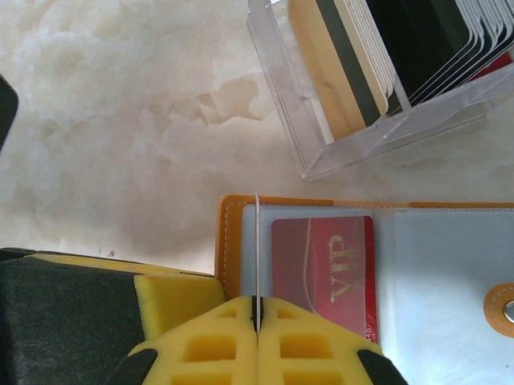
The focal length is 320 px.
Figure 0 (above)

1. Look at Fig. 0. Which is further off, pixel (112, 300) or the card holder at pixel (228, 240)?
The card holder at pixel (228, 240)
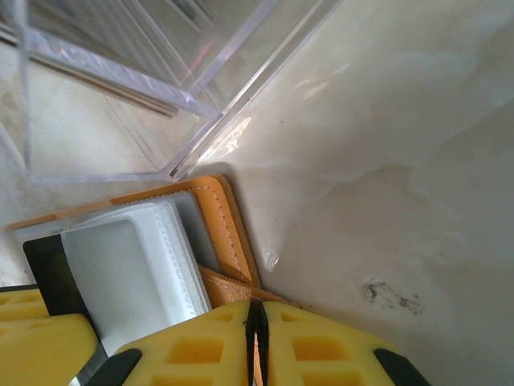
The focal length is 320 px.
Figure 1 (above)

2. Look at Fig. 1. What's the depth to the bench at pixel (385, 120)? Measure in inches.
2.5 inches
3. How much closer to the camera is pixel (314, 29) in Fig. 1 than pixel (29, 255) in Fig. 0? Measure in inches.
1.2 inches
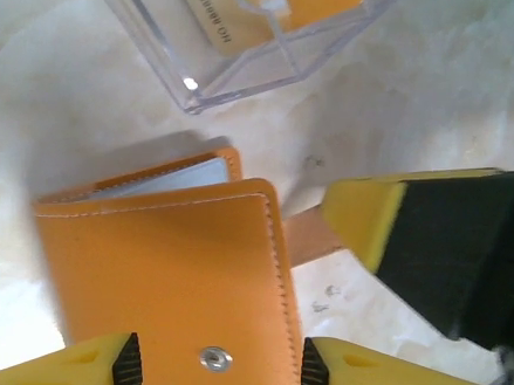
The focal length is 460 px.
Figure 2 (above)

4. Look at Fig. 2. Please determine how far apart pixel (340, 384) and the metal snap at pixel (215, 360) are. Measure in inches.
2.5 inches
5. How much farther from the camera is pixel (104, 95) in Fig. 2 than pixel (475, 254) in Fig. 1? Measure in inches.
3.4 inches
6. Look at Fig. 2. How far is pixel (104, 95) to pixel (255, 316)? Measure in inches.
3.4 inches
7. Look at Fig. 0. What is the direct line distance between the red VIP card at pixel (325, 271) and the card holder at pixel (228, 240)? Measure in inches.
1.7 inches
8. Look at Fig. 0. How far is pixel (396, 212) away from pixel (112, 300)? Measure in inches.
4.9 inches
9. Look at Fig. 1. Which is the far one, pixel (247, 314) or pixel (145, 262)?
Pixel (145, 262)
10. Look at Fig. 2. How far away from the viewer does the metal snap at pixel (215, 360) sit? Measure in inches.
5.1 inches
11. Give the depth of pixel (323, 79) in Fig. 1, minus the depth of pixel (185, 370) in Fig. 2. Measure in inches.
-2.5 inches
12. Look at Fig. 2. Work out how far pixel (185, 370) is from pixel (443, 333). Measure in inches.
3.5 inches
